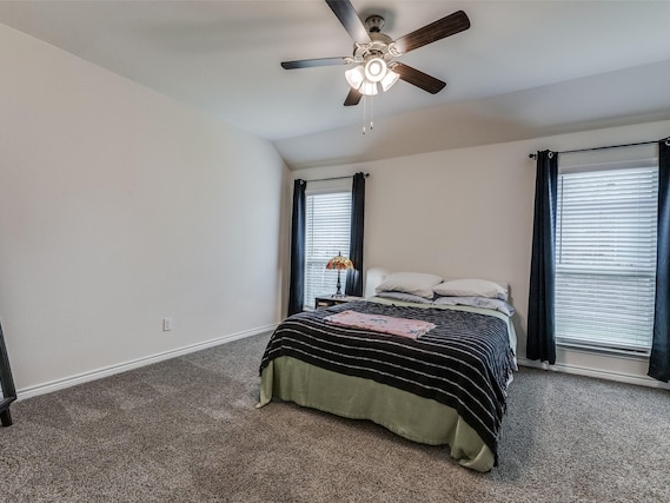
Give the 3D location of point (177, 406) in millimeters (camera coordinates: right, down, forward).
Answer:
(-1093, 1077, 2327)

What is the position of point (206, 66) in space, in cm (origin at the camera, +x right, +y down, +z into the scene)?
(-103, -148, 269)

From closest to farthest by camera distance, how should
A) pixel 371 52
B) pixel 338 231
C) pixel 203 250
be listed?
pixel 371 52 → pixel 203 250 → pixel 338 231

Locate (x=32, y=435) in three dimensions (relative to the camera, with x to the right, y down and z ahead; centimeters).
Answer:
(-174, 106, 191)

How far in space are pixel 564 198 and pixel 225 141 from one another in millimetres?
3564

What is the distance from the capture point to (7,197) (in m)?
2.27

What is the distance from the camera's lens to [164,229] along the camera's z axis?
3249mm

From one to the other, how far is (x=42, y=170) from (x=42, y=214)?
1.07ft

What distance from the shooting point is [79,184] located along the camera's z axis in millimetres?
2626

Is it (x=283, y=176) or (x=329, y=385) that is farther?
(x=283, y=176)

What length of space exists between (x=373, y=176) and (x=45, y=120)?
321 cm

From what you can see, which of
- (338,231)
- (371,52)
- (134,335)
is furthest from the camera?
(338,231)

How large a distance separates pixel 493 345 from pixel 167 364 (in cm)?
278

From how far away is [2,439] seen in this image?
1854 millimetres

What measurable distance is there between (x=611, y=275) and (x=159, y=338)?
4.25 m

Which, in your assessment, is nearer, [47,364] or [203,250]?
[47,364]

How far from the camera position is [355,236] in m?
4.32

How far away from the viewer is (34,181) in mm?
2391

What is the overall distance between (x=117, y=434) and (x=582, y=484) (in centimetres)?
249

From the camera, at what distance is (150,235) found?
3.13m

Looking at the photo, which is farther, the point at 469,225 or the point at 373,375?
the point at 469,225

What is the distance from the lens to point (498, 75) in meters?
2.78

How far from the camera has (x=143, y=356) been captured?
3.09 meters
